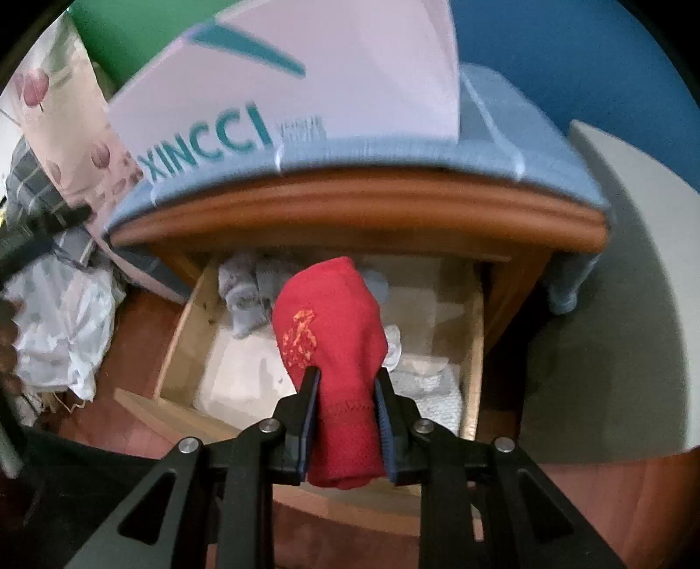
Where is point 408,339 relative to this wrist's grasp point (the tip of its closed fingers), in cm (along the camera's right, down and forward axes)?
(7.5, 0.9, 18.8)

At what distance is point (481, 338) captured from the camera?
22.8cm

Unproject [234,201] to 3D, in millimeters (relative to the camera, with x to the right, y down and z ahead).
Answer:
(-73, -66, 158)

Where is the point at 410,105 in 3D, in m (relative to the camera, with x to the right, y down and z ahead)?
(0.037, -0.112, 0.120)

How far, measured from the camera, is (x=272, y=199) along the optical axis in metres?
0.150

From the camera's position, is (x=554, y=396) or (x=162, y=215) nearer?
(x=162, y=215)

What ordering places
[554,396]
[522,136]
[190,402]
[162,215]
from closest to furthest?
1. [522,136]
2. [162,215]
3. [554,396]
4. [190,402]

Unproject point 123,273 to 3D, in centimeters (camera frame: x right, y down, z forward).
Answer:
(-91.2, -11.6, 82.1)

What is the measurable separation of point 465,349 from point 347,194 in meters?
0.215

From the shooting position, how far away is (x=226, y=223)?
0.169m

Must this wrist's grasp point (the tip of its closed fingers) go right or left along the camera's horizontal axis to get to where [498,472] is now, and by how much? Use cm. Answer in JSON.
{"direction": "right", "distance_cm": 4.1}

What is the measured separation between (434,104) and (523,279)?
156 mm

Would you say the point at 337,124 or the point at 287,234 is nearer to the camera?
the point at 337,124

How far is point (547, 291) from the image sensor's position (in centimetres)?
20.4

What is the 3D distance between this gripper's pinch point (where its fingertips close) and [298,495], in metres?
0.100

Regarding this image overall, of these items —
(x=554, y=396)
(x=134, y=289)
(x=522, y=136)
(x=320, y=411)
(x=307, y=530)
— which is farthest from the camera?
(x=134, y=289)

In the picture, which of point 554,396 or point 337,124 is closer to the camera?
point 337,124

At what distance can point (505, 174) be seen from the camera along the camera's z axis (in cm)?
10.3

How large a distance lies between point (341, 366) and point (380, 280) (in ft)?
0.754

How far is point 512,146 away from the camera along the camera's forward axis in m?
0.119

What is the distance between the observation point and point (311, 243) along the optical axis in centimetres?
22.4

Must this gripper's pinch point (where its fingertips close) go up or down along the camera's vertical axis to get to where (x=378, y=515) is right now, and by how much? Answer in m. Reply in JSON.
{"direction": "down", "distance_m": 0.097}

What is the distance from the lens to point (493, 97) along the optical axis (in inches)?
6.77

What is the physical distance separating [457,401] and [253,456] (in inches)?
8.37

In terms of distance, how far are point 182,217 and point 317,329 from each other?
155mm

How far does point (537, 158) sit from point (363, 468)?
0.558 ft

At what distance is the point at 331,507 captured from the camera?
136 millimetres
